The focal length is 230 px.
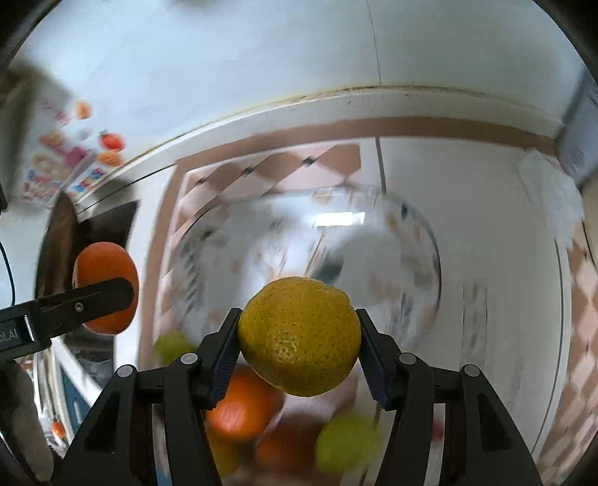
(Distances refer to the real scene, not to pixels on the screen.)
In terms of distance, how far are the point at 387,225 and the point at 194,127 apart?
30.4cm

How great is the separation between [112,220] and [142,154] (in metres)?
0.167

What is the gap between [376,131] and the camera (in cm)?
24.7

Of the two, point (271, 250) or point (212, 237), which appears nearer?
point (271, 250)

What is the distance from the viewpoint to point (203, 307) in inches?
9.11

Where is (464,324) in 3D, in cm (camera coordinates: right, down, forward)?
(14.8, 7.0, 15.8)

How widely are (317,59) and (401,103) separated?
0.367ft

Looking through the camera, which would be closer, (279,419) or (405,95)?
(279,419)

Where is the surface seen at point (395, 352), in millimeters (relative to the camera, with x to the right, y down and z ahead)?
(37, 41, 75)

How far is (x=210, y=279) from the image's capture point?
0.242 metres

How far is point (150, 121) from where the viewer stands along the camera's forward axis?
0.871 feet

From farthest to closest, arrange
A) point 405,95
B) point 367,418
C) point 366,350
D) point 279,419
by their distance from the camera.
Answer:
1. point 405,95
2. point 279,419
3. point 367,418
4. point 366,350

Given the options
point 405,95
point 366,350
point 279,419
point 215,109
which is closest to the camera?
point 366,350

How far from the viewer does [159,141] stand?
0.315 m

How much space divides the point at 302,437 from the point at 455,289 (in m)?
0.189

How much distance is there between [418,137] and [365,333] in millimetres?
245

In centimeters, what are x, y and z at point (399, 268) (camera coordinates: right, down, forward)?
(8.6, 2.1, 18.4)

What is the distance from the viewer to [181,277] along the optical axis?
241 millimetres

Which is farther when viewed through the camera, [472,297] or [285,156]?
[285,156]

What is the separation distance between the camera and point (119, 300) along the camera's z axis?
0.096 m

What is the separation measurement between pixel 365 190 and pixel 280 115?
0.158 metres

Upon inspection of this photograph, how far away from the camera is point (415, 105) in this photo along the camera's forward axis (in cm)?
22.0

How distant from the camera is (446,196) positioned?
0.199 m
